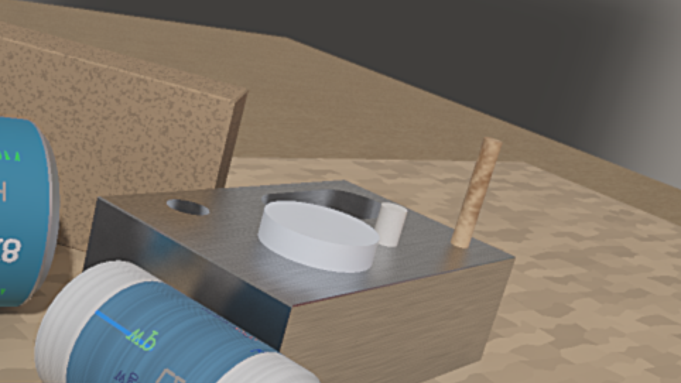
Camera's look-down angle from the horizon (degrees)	14
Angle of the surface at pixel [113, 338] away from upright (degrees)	35
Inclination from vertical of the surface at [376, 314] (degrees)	0
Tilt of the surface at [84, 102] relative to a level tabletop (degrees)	90
